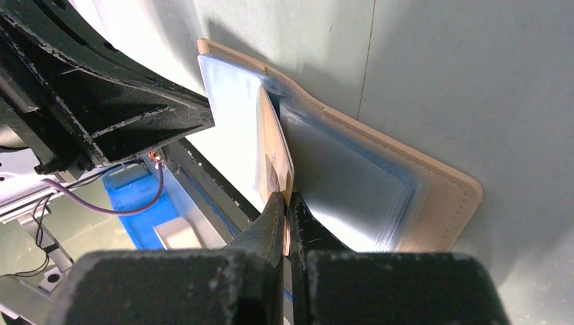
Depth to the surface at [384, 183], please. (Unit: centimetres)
approx. 10 cm
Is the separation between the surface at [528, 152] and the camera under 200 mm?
yes
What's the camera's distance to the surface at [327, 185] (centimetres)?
approx. 13 cm
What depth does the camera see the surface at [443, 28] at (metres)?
approx. 0.07 m
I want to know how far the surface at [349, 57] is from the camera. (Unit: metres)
approx. 0.10 m
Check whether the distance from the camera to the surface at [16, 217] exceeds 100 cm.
no
